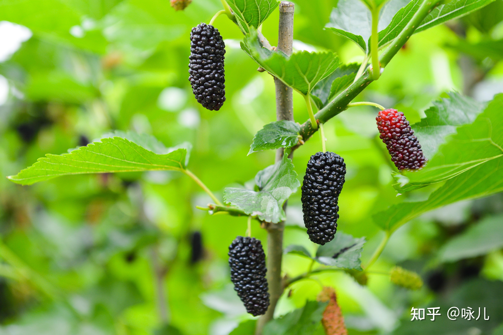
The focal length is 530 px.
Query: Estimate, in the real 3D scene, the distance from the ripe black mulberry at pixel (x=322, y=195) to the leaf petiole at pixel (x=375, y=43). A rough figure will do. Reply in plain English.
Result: distance from the ripe black mulberry at pixel (x=322, y=195) to the leaf petiole at pixel (x=375, y=43) is roughly 5 cm
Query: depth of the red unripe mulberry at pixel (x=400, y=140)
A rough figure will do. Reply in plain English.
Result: The distance between the lens and the red unripe mulberry at pixel (x=400, y=140) is 19 cm.
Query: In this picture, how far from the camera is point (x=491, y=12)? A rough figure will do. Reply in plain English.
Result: The estimated depth of point (x=491, y=12) from the camera is 31 cm.
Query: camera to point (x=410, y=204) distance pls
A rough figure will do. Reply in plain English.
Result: The range from the camera to point (x=410, y=204) is 23 cm.
